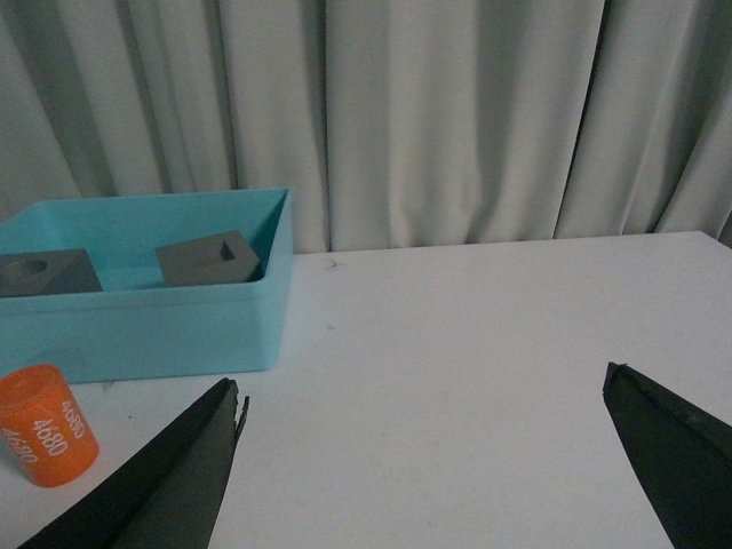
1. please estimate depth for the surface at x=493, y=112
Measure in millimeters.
Depth: 564 millimeters.
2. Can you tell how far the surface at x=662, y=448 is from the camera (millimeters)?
Maybe 83 millimeters.
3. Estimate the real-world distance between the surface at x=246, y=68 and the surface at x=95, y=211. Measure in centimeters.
My estimate is 26.4 centimeters.
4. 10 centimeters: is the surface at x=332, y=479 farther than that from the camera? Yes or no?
yes
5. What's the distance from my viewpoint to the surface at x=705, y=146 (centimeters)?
The camera is 57.7 centimeters from the surface at x=705, y=146.
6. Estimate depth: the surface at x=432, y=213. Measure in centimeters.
63.1 centimeters from the camera.
